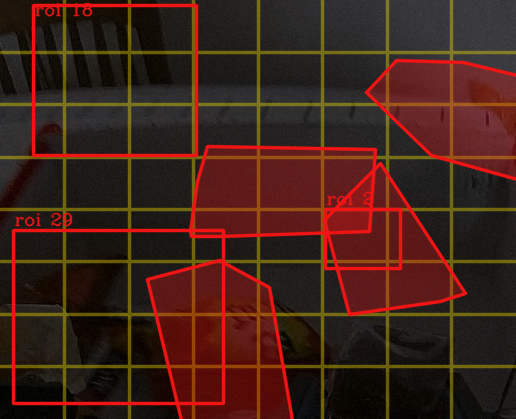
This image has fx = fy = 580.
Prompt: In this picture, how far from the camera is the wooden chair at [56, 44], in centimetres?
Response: 93.1 centimeters.

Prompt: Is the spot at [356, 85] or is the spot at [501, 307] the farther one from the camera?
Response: The spot at [356, 85].

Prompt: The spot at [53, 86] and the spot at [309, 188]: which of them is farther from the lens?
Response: The spot at [53, 86].

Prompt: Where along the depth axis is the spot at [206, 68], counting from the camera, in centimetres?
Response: 128.9 centimeters.

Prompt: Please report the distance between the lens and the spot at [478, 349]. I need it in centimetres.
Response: 29.5 centimeters.

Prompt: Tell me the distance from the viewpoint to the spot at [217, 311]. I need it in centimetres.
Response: 25.5 centimeters.

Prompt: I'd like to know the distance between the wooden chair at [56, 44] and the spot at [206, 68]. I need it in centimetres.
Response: 42.9 centimeters.

